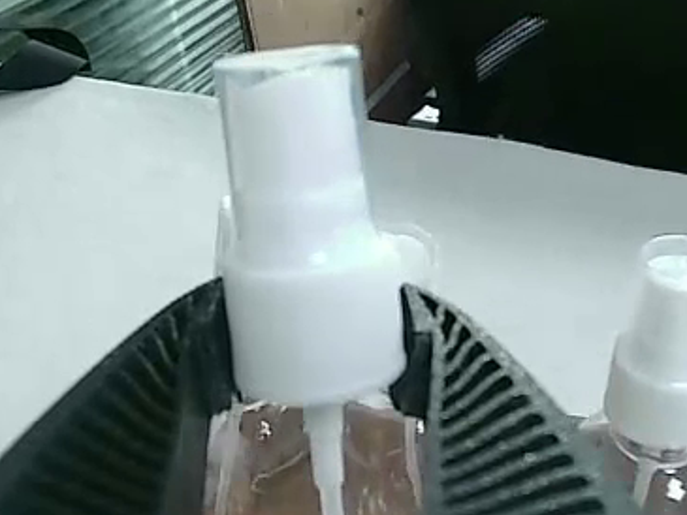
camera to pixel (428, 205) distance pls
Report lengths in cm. About 52.1cm
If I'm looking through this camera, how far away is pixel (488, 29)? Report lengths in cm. About 57.9cm
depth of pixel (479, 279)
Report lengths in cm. About 45.7cm
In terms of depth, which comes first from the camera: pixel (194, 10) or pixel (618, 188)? Pixel (618, 188)
